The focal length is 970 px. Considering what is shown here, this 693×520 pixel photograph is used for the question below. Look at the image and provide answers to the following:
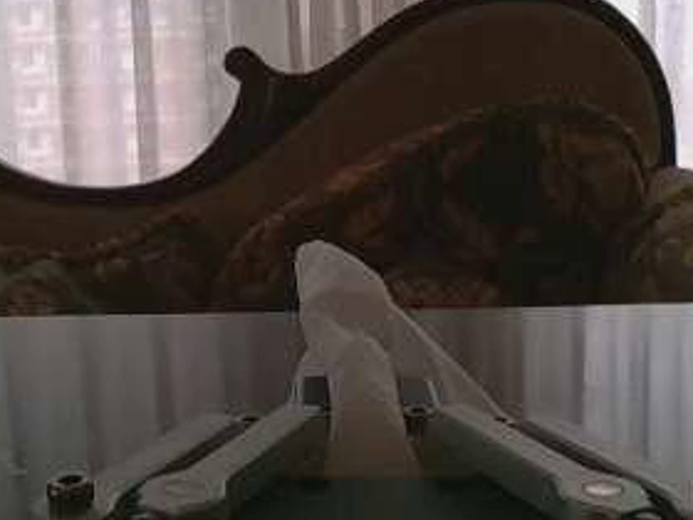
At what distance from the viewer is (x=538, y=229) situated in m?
1.529

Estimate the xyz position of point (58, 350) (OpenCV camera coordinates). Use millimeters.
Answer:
(-169, 52, 568)

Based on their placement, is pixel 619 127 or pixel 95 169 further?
pixel 95 169

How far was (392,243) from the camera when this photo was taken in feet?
5.129

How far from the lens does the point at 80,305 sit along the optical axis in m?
1.549

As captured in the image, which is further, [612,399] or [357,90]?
[357,90]

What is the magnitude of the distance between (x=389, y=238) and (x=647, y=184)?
0.430 metres

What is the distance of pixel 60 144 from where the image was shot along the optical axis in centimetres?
239.4

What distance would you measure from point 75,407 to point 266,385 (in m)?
0.098

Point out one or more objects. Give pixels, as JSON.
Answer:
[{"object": "white paper wad", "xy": [355, 325]}]

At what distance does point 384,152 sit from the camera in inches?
64.06

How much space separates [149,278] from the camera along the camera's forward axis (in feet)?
5.331

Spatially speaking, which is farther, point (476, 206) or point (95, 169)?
point (95, 169)

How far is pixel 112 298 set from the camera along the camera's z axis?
5.249ft

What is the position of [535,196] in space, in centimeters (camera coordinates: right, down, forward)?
(29.7, -10.2, 153.2)

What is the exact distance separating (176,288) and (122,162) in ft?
2.868

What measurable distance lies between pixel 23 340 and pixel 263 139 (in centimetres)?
126.4

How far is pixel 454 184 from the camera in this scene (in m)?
1.555
